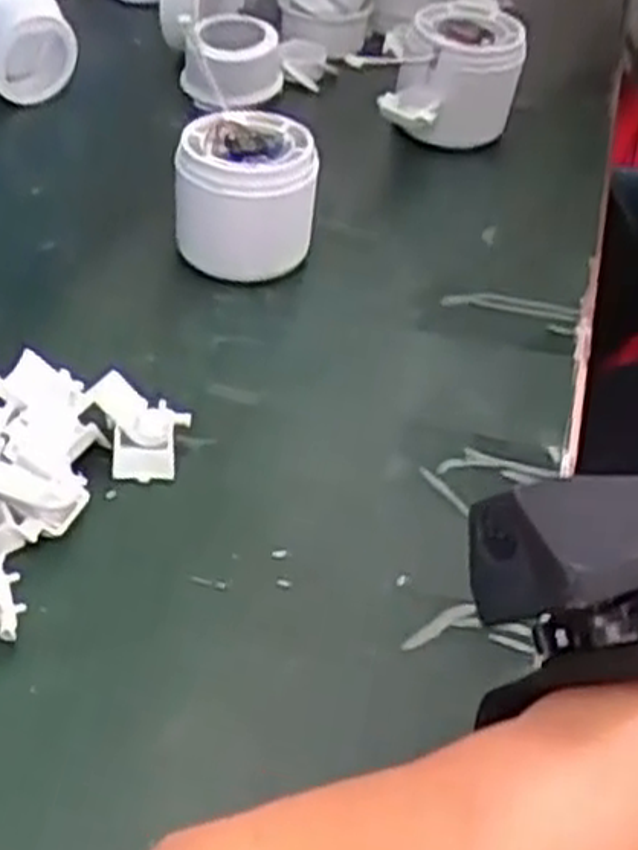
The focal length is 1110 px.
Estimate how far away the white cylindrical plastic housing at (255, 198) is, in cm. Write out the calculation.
Opposite edges: (246, 111), (246, 285)
Physical size ≈ 7.5 cm
Apparent size = 285 − 111 = 174 px
Distance from the camera = focal length × physical size ÷ apparent size = 1110 × 7.5 ÷ 174 = 47.8 cm
